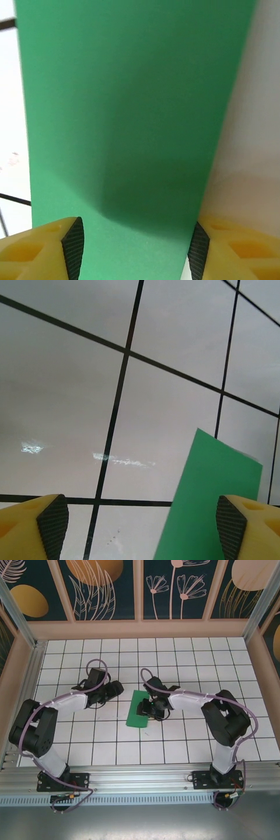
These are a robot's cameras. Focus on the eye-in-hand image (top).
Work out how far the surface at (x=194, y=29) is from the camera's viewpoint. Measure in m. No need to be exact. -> 0.07 m or so.
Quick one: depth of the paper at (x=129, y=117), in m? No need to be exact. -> Depth: 0.09 m.
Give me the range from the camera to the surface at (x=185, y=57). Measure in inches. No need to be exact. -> The surface at (x=185, y=57) sits about 3 in away.
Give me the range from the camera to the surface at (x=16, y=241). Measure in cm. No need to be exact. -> I'd say 7 cm.
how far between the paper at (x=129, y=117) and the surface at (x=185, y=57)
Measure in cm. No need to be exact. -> approx 3 cm
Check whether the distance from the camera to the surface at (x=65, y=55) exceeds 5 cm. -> yes
